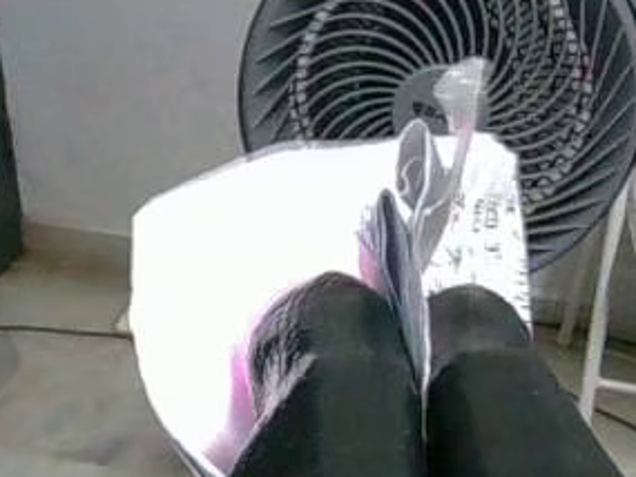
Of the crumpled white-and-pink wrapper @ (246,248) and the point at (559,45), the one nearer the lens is the crumpled white-and-pink wrapper @ (246,248).
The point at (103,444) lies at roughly 118.8 cm from the camera.
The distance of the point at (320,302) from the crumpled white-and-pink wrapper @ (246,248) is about 3.4 cm.
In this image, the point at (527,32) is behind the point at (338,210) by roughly 45.1 cm.
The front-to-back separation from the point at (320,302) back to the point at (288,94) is 50.7 cm.
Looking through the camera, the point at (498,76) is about 58.7 cm away.
